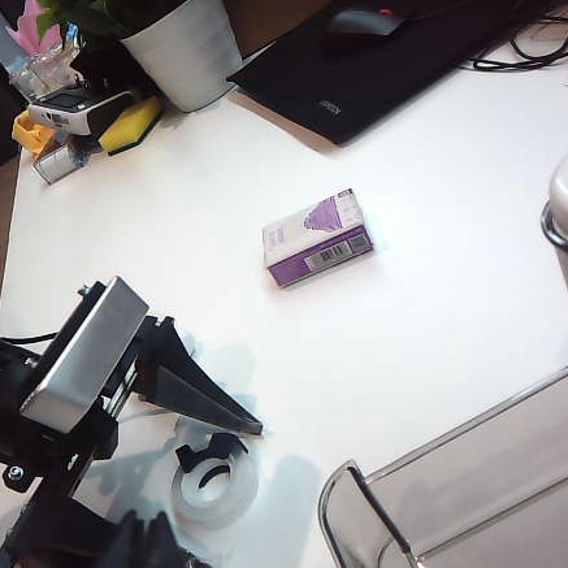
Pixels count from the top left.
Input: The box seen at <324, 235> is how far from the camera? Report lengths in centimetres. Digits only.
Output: 40.7
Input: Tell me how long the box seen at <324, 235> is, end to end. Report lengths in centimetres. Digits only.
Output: 7.2
